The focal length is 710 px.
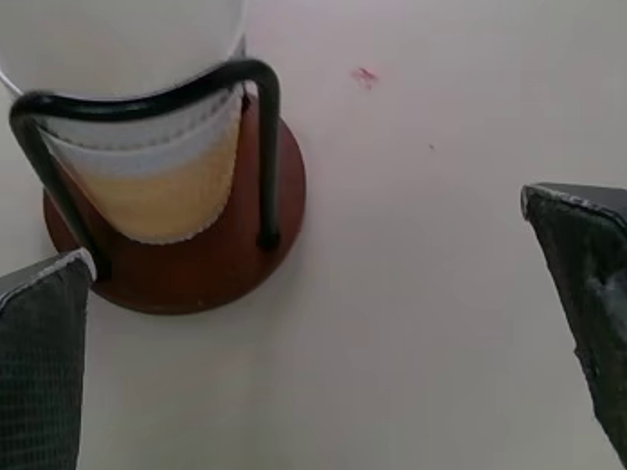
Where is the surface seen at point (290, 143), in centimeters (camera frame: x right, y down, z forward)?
(-1.0, -3.8, 29.3)

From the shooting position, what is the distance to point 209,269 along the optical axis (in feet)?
0.862

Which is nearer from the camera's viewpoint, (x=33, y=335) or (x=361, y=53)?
(x=33, y=335)

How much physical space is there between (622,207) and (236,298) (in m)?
0.190

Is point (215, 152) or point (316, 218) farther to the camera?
point (316, 218)

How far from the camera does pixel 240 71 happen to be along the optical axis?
0.183 metres

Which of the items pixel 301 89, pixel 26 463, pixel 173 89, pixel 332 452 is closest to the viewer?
pixel 26 463

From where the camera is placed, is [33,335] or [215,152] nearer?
[33,335]

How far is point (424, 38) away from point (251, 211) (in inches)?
5.00

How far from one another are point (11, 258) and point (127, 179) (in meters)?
0.083

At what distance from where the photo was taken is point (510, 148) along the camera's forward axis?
12.40 inches

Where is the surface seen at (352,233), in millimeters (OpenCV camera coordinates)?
(15, -1, 284)

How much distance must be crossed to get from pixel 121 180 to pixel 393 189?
0.422 feet

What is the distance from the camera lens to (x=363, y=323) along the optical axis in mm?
268

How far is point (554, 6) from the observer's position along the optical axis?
13.87 inches

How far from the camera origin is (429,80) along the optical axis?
32.5 cm

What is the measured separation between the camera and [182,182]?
213 mm

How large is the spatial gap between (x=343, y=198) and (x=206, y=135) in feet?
0.341

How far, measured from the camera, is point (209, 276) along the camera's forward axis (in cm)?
26.1

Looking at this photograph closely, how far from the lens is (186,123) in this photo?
18.2cm

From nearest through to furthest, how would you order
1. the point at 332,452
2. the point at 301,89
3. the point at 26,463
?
the point at 26,463, the point at 332,452, the point at 301,89

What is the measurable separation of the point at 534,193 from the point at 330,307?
0.167 metres

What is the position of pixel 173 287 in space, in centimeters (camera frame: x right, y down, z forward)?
(-5.1, 1.9, 25.7)
